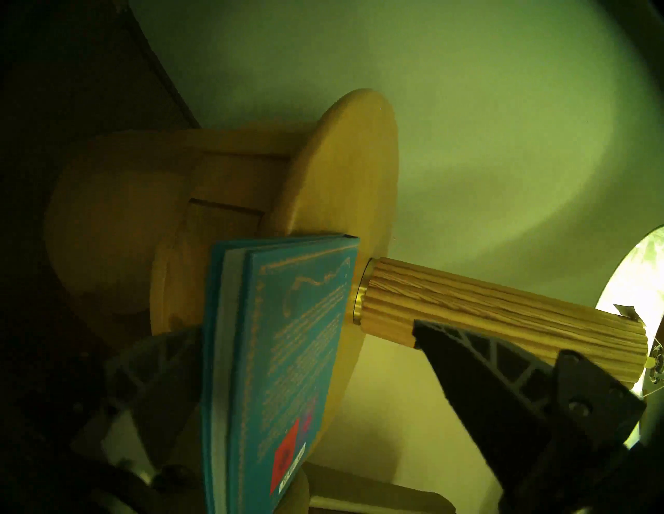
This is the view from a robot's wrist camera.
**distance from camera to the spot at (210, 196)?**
191 millimeters

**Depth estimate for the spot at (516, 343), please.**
274 millimeters

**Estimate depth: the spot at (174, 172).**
263 millimeters

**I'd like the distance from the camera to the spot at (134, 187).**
492 millimeters

